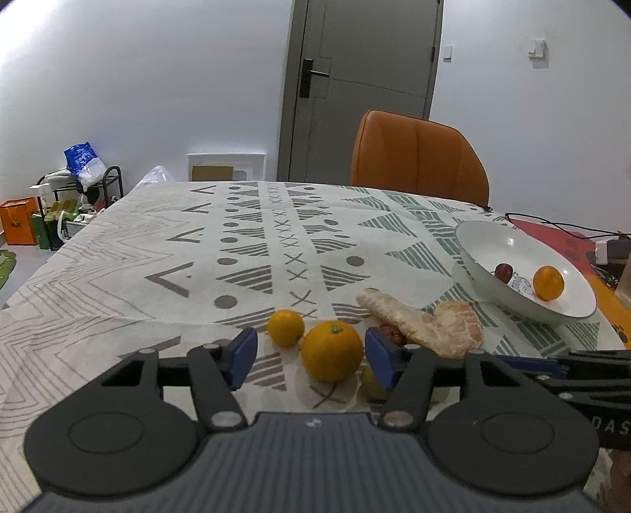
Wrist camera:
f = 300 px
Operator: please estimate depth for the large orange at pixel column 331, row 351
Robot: About 16 cm
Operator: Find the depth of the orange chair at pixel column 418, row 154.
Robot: About 78 cm
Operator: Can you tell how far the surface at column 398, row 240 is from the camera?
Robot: About 35 cm
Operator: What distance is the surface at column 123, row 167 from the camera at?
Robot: About 145 cm
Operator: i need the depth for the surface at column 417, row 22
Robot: About 122 cm
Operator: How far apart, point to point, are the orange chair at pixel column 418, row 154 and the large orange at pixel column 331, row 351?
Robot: About 78 cm
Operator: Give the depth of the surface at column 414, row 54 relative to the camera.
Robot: About 134 cm
